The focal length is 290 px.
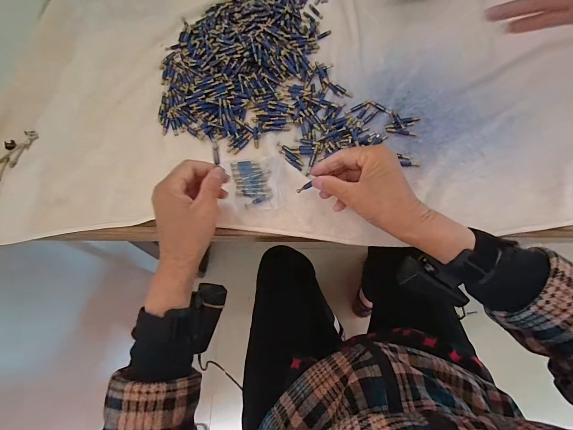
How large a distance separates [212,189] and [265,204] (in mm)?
83

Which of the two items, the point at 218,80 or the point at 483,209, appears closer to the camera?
the point at 483,209

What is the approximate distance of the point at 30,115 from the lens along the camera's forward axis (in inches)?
17.00

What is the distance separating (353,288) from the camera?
1.040m

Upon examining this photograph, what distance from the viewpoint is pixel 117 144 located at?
413mm

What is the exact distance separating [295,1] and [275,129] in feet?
0.924

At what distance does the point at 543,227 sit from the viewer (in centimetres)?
34.7

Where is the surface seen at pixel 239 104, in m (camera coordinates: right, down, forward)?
(-0.069, -0.164, 0.428)

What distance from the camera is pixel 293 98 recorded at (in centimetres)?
43.3

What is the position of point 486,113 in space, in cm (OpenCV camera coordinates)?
(28.0, -14.3, 41.0)

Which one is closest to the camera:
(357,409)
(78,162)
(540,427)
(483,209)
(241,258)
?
(540,427)

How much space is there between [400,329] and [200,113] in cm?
46.7

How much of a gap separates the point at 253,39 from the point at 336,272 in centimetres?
79.3

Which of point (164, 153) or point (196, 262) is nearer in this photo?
point (196, 262)

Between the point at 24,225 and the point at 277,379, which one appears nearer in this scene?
the point at 24,225

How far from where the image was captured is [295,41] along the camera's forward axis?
0.468 metres

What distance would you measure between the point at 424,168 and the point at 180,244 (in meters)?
0.315

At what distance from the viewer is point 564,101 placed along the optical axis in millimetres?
394

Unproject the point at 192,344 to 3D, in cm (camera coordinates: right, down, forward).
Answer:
(-9.7, 13.4, 30.4)

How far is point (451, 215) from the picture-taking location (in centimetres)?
36.0

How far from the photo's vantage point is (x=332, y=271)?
3.427ft

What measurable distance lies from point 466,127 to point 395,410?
369mm

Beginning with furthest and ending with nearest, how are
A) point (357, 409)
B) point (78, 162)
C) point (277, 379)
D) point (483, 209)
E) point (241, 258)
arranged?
1. point (241, 258)
2. point (277, 379)
3. point (78, 162)
4. point (483, 209)
5. point (357, 409)
